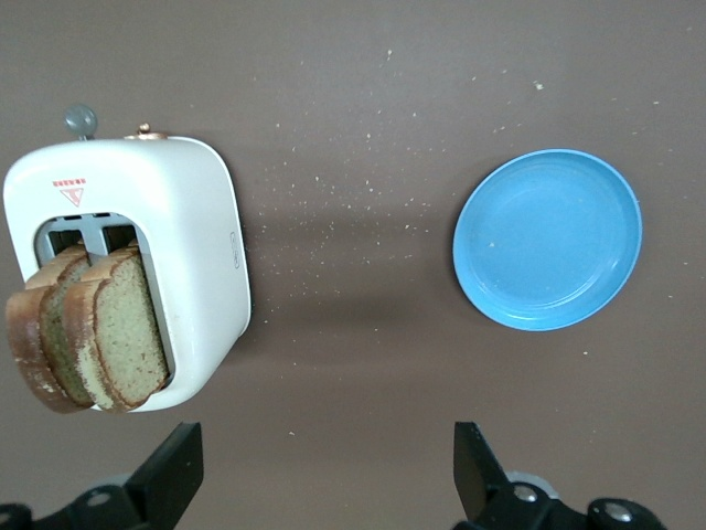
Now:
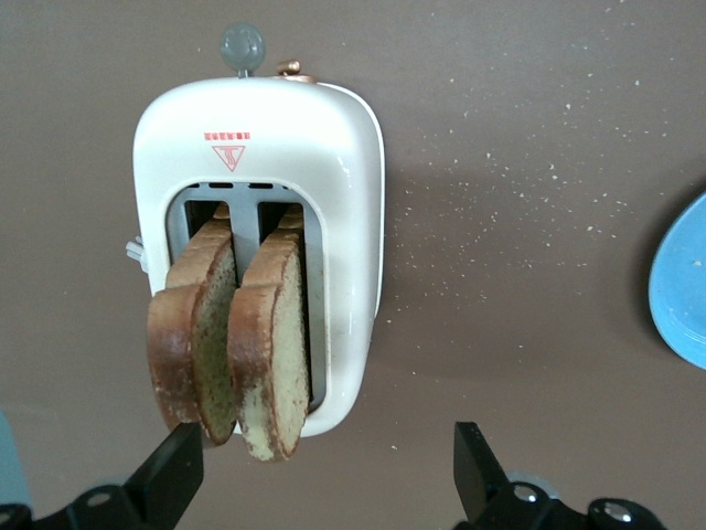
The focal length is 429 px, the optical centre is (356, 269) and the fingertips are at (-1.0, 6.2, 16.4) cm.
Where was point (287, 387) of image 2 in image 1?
[127, 356]
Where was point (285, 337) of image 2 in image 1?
[121, 318]
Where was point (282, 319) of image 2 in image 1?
[114, 304]
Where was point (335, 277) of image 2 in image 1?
[165, 275]
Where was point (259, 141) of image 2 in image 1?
[93, 184]
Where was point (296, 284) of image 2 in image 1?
[135, 283]
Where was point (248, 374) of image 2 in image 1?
[78, 338]
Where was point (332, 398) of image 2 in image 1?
[181, 371]
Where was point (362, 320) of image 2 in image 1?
[195, 307]
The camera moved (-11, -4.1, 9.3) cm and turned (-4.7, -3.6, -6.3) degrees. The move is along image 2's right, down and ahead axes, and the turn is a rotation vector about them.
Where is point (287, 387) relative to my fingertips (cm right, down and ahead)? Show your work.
In image 1: (127, 356)
Lens distortion: small
With the camera's turn undone = (127, 356) rotated by (4.7, 3.6, 6.3) degrees = (157, 295)
Shift in x = 157 − 287 = -130 px
Pixels from centre = 157 − 356 = -199 px
Depth = (focal length × move right − pixels from centre × move ahead) / shift = (429 × (-11) − (-199) × 9.3) / (-130) = (-4719 − (-1850.7)) / (-130) = -2868.3 / (-130) = 22.1 cm
Right of the camera = (x − centre x) × depth / focal length = (287 − 356) × 22.1 / 429 = -3.6 cm
Down from the camera = (y − centre y) × depth / focal length = (387 − 269) × 22.1 / 429 = 6.1 cm
From the fingertips = (right, down, depth) − fingertips = (-3.6, 6.1, 22.1) − (-1.0, 6.2, 16.4) = (-2.6, -0.1, 5.7) cm
Would closing now pinch that exact spot? no
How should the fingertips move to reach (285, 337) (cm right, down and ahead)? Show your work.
In image 1: (121, 318)
Lens distortion: small
With the camera's turn undone = (121, 318) rotated by (4.7, 3.6, 6.3) degrees = (154, 258)
Shift in x = 154 − 285 = -131 px
Pixels from centre = 154 − 356 = -202 px
Depth = (focal length × move right − pixels from centre × move ahead) / shift = (429 × (-11) − (-202) × 9.3) / (-131) = (-4719 − (-1878.6)) / (-131) = -2840.4 / (-131) = 21.7 cm
Right of the camera = (x − centre x) × depth / focal length = (285 − 356) × 21.7 / 429 = -3.6 cm
Down from the camera = (y − centre y) × depth / focal length = (337 − 269) × 21.7 / 429 = 3.4 cm
From the fingertips = (right, down, depth) − fingertips = (-3.6, 3.4, 21.7) − (-1.0, 6.2, 16.4) = (-2.6, -2.8, 5.3) cm
Would closing now pinch that exact spot? no
